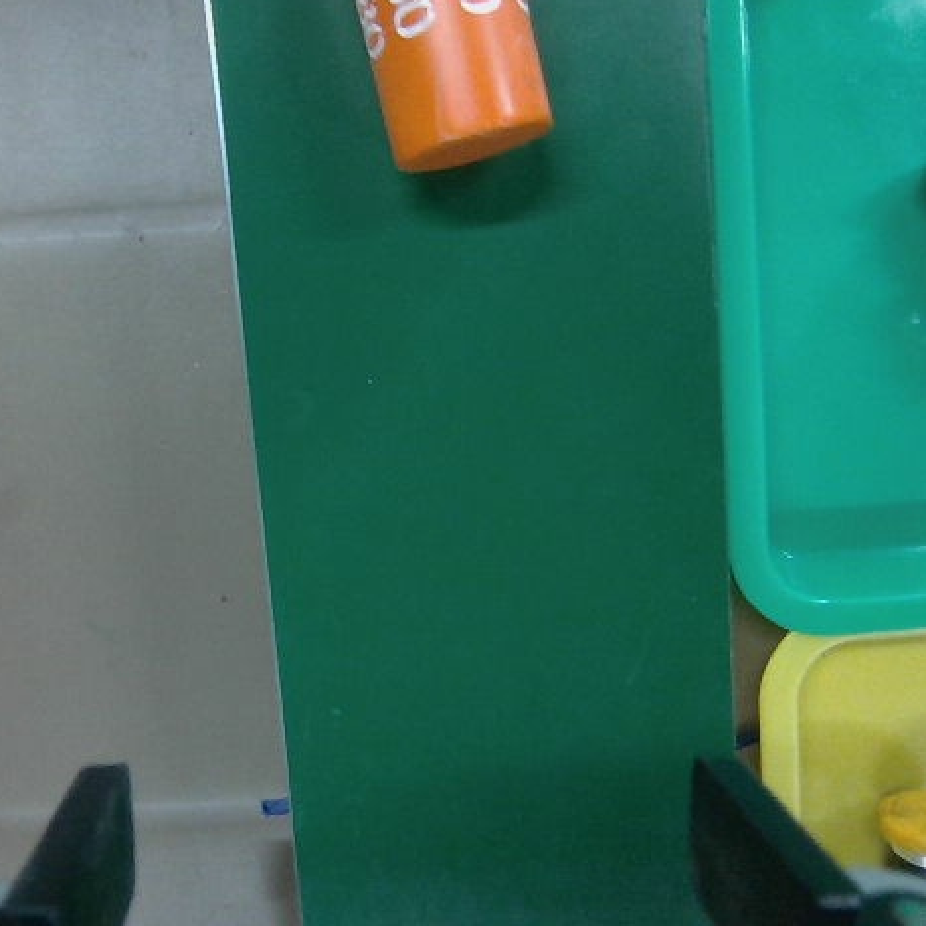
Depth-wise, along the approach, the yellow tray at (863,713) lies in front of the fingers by 0.203 metres.
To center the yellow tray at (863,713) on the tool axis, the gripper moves 0.200 metres right and 0.067 metres down.
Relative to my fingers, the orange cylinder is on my right.
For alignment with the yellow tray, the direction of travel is right.
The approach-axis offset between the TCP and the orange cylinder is 0.100 metres.
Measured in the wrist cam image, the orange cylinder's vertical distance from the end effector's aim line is 0.159 metres up.
